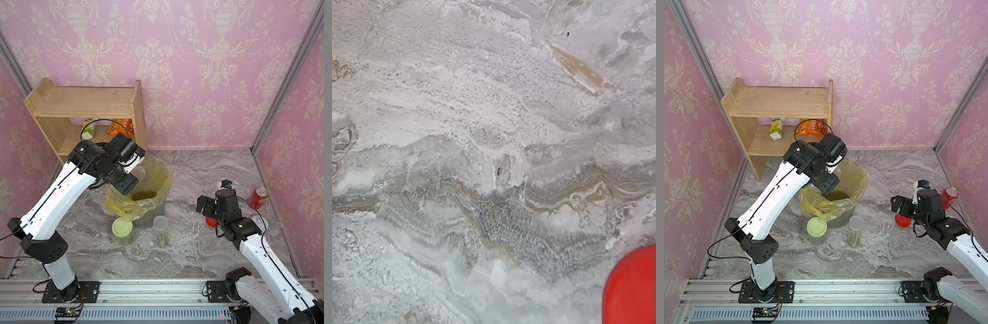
Is the surface at (395, 246) farther from the camera than the surface at (583, 230), or is it the other way around?
surface at (395, 246)

Does the surface at (536, 199) lie beyond 20 cm of the camera? (Y/N)
Y

How far does the camera sit from the surface at (592, 16) in cm? Roughly is fine.
29

camera to the surface at (442, 245) distance pls
Use cm. Roughly is fine.
28

Range to the surface at (578, 166) in cm? Roughly is fine.
26

